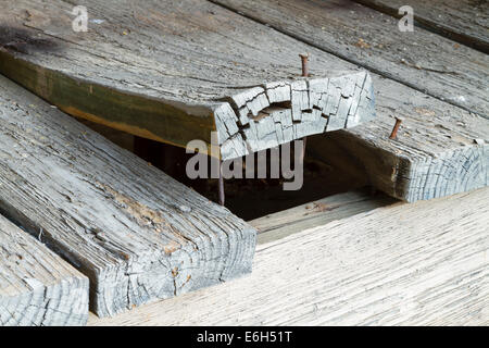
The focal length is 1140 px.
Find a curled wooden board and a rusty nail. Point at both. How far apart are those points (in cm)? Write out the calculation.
Curled wooden board: pixel (291, 112), depth: about 99.6 cm
Rusty nail: pixel (221, 185), depth: about 104.6 cm
Difference across the image: about 9.0 cm
Depth difference = 104.6 - 99.6 = 5.0 cm
Straight-line distance = sqrt(difference across the image^2 + depth difference^2) = sqrt(9.0^2 + 5.0^2) = 10.3 cm
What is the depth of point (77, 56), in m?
1.19
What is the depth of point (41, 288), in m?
0.88
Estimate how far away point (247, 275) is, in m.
1.01
